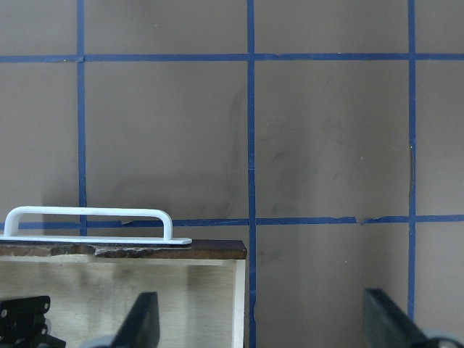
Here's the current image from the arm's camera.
left or right from the gripper to the handle	left
the handle forward offset from fingertips along the tool axis	7.0 inches
